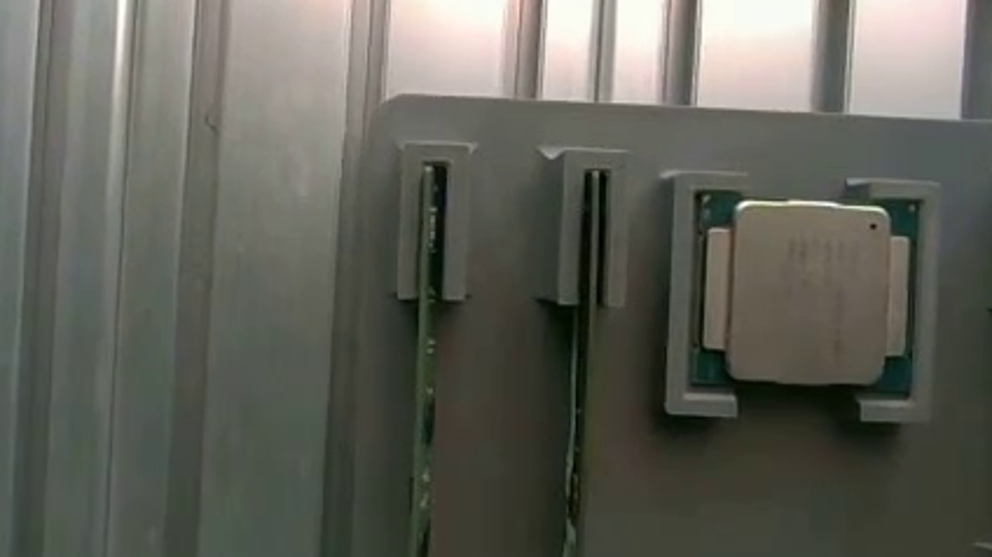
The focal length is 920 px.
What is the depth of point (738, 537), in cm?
23.0
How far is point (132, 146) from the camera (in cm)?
23.6
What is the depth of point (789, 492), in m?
0.230
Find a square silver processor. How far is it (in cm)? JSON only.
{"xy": [813, 263], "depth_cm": 21.6}
